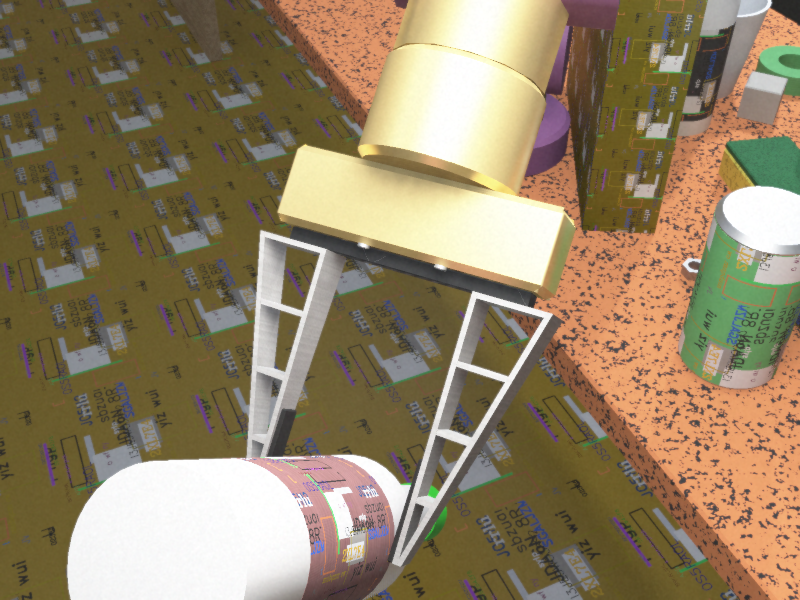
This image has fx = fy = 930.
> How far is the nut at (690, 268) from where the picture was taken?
27.4 inches, roughly.
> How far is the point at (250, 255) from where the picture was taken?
82.1 inches, roughly.
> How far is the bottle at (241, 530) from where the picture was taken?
10.1 inches, roughly.
